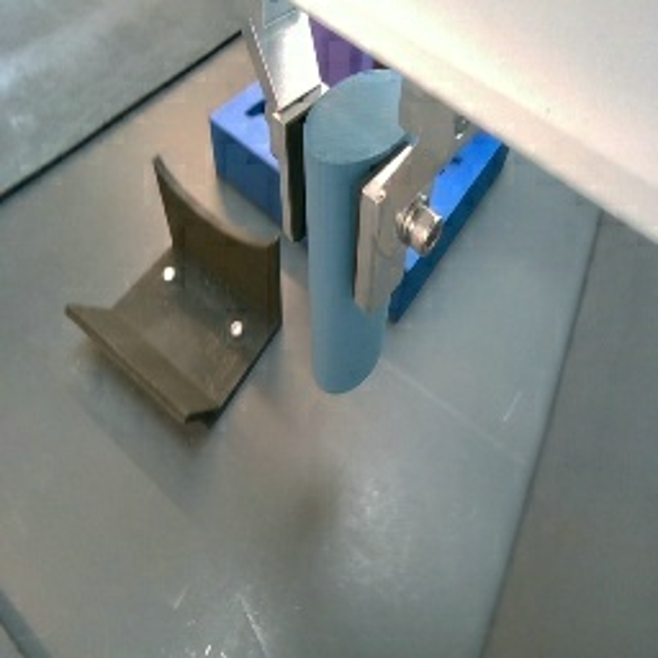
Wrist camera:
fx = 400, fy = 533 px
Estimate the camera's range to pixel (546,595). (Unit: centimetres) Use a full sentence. The distance between the camera and pixel (546,595) comes out to 22.9 centimeters.
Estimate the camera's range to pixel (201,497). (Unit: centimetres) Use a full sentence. The distance between the camera and pixel (201,497) comes out to 26.9 centimeters.
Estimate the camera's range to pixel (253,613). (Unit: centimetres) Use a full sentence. The distance between the camera and pixel (253,613) comes out to 23.9 centimeters.
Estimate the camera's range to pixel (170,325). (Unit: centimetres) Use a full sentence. The distance between the camera and pixel (170,325) comes out to 32.3 centimeters.
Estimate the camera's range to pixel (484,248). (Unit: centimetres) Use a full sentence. The distance between the camera and pixel (484,248) comes out to 39.2 centimeters.
